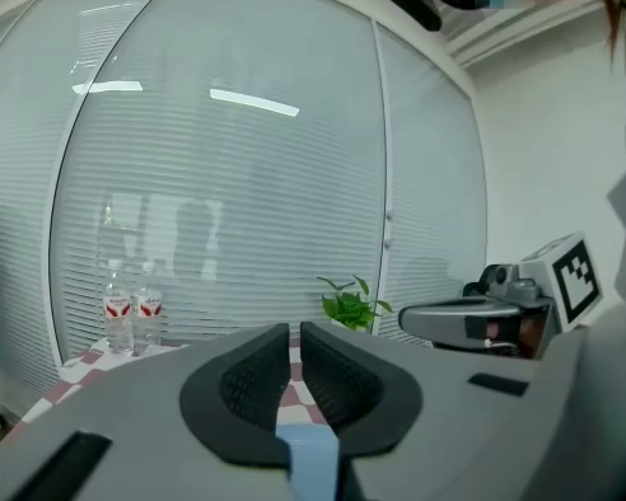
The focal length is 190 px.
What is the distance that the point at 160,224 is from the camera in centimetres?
41.3

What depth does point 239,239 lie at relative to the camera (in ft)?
1.664

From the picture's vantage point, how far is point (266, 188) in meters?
0.521

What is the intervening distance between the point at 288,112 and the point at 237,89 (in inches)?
6.98

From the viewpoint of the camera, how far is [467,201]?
1.004 m

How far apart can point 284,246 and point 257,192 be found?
0.175 meters

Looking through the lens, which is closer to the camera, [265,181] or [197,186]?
[197,186]

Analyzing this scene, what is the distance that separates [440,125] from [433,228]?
626 mm

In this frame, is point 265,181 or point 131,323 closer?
point 131,323

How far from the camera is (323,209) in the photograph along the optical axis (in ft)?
1.975

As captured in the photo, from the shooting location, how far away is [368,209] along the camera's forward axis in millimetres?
673

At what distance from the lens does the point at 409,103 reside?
2.456ft

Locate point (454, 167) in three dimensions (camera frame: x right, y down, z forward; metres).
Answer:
(0.835, -0.463, 0.931)

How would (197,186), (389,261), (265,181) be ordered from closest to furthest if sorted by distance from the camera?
1. (197,186)
2. (265,181)
3. (389,261)

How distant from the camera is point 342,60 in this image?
1.911ft

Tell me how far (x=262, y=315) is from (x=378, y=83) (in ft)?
3.445

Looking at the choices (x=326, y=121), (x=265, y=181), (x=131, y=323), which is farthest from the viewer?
(x=326, y=121)

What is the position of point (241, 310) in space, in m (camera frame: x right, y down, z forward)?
(-0.206, 0.179, 0.525)

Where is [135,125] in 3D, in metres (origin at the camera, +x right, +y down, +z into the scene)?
(-0.488, -0.344, 0.335)

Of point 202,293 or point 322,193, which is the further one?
point 322,193

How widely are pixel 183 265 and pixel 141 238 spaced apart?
13.7 cm

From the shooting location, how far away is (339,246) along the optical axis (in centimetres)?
63.8

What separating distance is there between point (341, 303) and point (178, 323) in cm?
46.8
